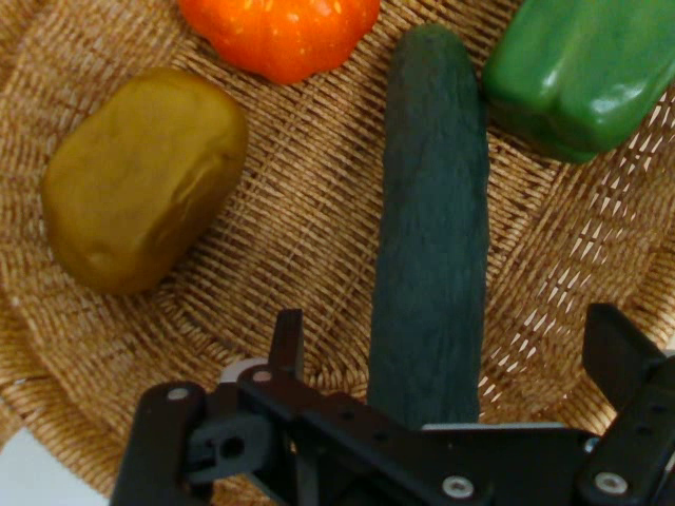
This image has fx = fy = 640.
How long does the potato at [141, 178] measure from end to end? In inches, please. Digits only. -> 3.5
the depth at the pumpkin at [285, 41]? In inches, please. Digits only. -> 9.5
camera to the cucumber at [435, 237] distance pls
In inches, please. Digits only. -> 8.4
